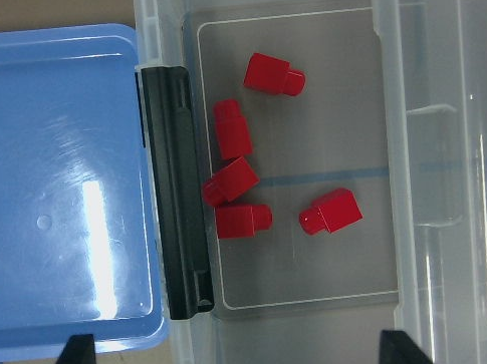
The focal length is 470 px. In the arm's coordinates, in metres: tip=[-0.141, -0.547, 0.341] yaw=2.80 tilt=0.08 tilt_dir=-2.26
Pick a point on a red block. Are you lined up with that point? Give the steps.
Red block: at (332, 211)
Going straight down, the gripper lands at: (211, 246)
Error right in the image ~ 0.128 m
Error up in the image ~ 0.007 m
Image right, in the arm's axes = (cos(yaw), sin(yaw)) = (cos(2.80), sin(2.80)) = (-0.942, 0.335)
Image up, in the arm's axes = (-sin(yaw), cos(yaw)) = (-0.335, -0.942)
Move = error right * image right + error up * image up = 0.128 * (-0.942, 0.335) + 0.007 * (-0.335, -0.942) = (-0.123, 0.036) m
New position = tip + move = (-0.141, -0.547) + (-0.123, 0.036) = (-0.264, -0.511) m
Length of the move = sqrt((-0.123)**2 + 0.036**2) = 0.128 m
Lined up (within 0.02 m)? 0.128 >= 0.02, so no
